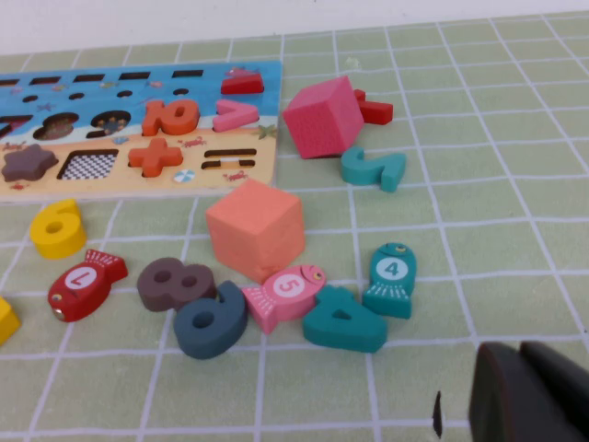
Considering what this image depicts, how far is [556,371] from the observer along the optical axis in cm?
9.8

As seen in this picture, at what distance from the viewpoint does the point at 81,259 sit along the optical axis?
310 millimetres

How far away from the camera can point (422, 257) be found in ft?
0.973

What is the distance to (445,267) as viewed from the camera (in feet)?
0.950

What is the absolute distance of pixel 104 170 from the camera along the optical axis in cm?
36.8

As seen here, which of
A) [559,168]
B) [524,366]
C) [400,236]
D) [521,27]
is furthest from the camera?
[521,27]

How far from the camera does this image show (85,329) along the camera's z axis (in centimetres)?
27.3

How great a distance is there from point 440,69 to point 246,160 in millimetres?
194

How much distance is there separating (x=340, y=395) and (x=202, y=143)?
21.4cm

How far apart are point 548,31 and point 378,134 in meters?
0.223

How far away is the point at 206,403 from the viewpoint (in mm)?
237

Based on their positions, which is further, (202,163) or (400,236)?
(202,163)

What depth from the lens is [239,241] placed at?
0.277m

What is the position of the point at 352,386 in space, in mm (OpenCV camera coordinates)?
(28, 68, 240)

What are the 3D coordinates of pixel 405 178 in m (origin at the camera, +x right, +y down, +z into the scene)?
(0.074, -0.031, 0.349)

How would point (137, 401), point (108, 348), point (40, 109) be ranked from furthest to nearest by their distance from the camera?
point (40, 109)
point (108, 348)
point (137, 401)

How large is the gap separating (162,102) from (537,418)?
37.8cm

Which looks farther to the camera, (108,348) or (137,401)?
(108,348)

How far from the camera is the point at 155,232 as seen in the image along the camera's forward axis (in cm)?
32.4

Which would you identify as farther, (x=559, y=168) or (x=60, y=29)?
(x=60, y=29)

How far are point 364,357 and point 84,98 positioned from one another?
1.052 ft

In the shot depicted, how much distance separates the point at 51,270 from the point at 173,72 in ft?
0.757

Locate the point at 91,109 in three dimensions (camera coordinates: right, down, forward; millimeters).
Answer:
(-150, -91, 430)
